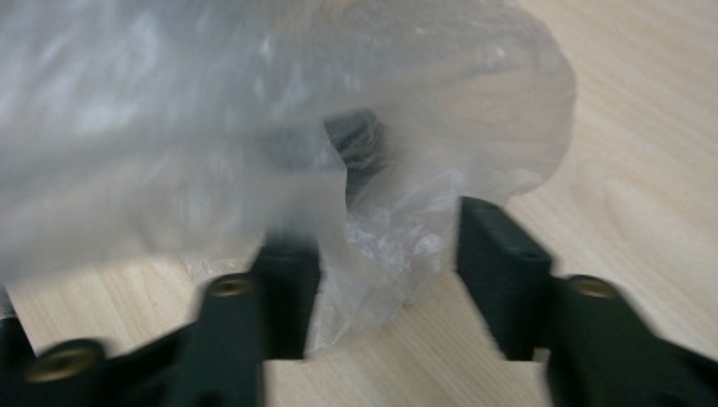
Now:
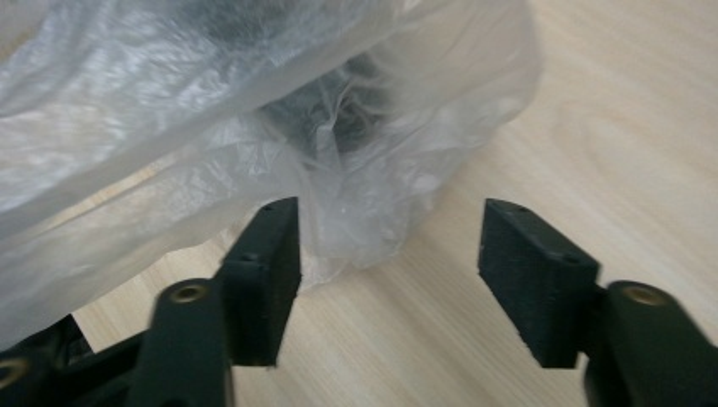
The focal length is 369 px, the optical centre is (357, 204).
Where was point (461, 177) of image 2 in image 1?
hidden
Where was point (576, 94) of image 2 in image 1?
[595, 153]
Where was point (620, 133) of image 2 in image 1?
[642, 196]
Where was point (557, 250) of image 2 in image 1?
on the gripper
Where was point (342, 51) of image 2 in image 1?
[358, 97]
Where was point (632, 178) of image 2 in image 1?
[656, 245]
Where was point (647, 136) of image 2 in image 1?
[669, 201]
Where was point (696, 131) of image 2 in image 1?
out of view
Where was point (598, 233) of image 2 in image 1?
hidden
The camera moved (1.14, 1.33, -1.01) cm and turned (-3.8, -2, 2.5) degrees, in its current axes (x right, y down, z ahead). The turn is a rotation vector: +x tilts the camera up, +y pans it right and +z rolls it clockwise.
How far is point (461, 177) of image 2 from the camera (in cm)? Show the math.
Match in image 1: hidden, so can't triangulate
Depth by eye: about 17.8 cm
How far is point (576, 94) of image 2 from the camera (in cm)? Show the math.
Match in image 1: (595, 153)
Lens distortion: small
With the camera's turn undone = (595, 153) rotated by (3.8, 2, -2.5) degrees = (614, 115)
Parallax in x = 614 - 576 = 38 px
Pixels from centre = 614 - 357 = 257 px
Depth = (focal length * move right - pixels from centre * move ahead) / parallax = (369 * 1.14 - 257 * (-1.01)) / 38 = (420.66 - (-259.57)) / 38 = 680.23 / 38 = 17.9 cm
